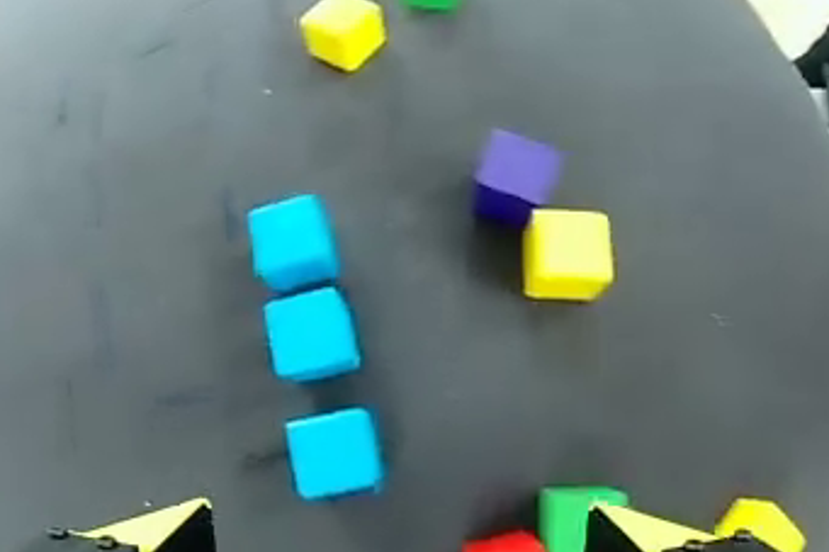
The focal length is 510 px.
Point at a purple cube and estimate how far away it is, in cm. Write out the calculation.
Pixel: (516, 171)
Edge pixels: (479, 168), (548, 193)
Size in the image = sqrt((548 - 479)^2 + (193 - 168)^2) = 73 px
True size: about 3.1 cm
Distance from the camera = focal length * true size / size in the image = 510 * 3.1 / 73 = 21.7 cm
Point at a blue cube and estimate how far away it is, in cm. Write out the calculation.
Pixel: (334, 446)
Edge pixels: (290, 460), (378, 446)
Size in the image = sqrt((378 - 290)^2 + (460 - 446)^2) = 89 px
True size: about 3.5 cm
Distance from the camera = focal length * true size / size in the image = 510 * 3.5 / 89 = 20.1 cm
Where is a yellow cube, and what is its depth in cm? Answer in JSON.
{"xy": [565, 239], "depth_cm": 20.0}
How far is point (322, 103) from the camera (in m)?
0.259
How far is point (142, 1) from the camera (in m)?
0.299
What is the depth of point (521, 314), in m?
0.226
